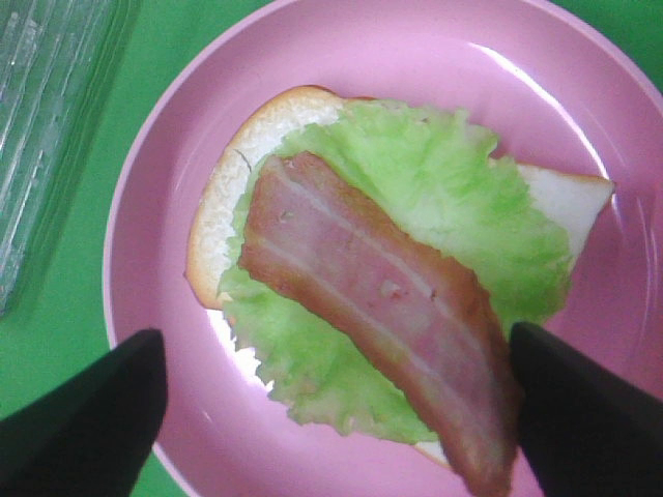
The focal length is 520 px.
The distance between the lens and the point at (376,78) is 0.21 meters.
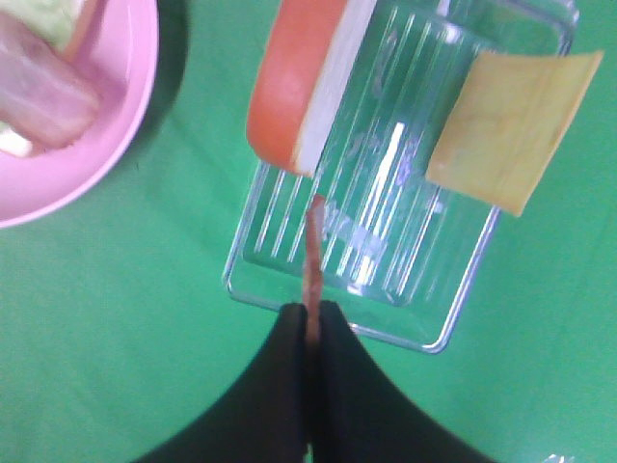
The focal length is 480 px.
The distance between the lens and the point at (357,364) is 0.09 meters.
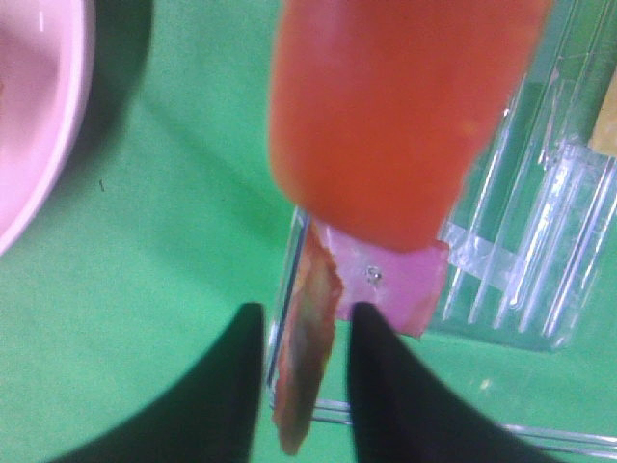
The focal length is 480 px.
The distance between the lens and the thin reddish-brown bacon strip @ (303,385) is 0.11 meters.
